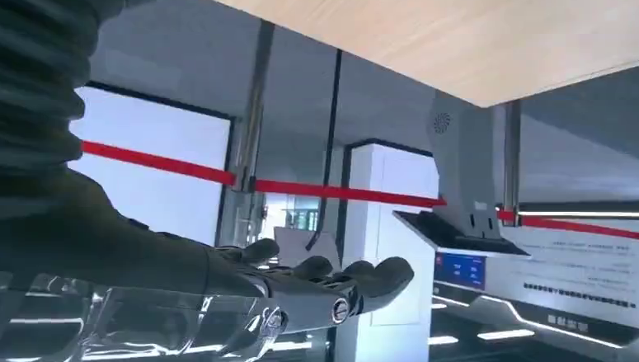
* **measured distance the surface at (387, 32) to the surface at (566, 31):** 0.210 m.
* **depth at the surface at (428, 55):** 0.496 m.
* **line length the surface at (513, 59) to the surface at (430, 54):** 0.114 m.
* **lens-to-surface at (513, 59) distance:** 0.489 m.
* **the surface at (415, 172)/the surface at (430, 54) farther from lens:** The surface at (415, 172).
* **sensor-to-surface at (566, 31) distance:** 0.417 m.
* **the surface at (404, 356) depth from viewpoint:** 3.684 m.
